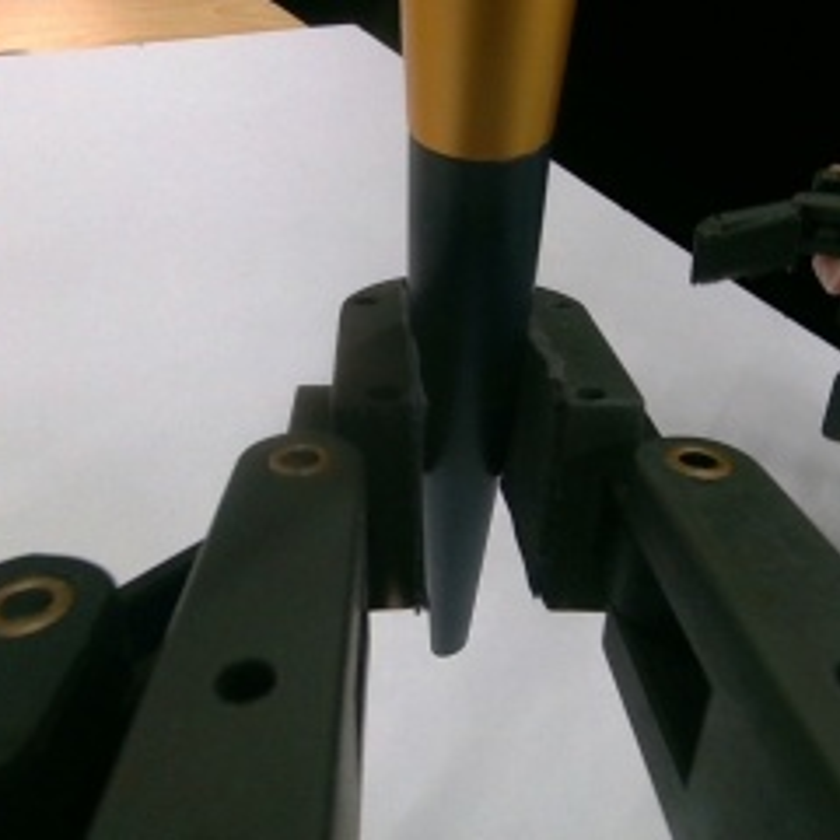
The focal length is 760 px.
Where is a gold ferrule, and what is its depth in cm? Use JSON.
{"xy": [484, 68], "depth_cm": 7.2}
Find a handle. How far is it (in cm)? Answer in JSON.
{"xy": [474, 299], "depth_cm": 9.1}
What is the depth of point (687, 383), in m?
0.384
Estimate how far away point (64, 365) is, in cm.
25.3
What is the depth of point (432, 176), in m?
0.083
